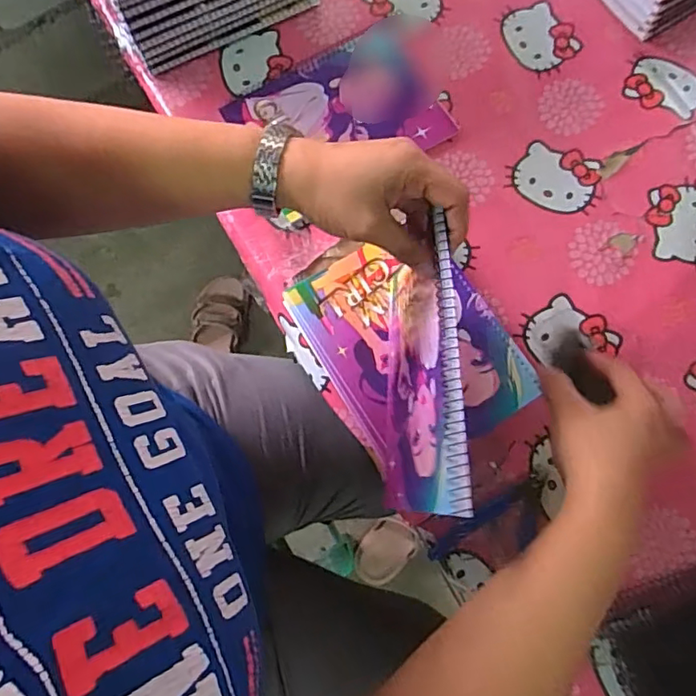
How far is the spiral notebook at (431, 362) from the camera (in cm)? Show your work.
Edges: (433, 206), (454, 517)
Physical size ≈ 23.7 cm
Size in pixels = sqrt((454 - 433)^2 + (517 - 206)^2) = 312 px
Focal length ≈ 550 px
Distance = focal length * physical size / size in pixels = 550 * 23.7 / 312 = 41.8 cm
